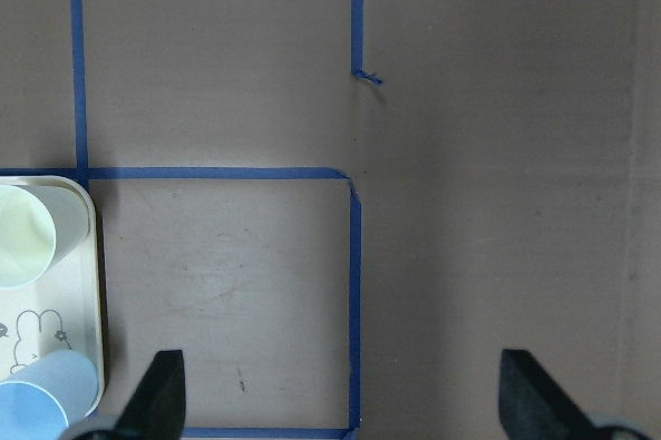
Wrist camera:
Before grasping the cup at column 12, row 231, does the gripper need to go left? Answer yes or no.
yes

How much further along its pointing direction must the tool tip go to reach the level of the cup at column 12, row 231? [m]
Something like 0.277 metres.

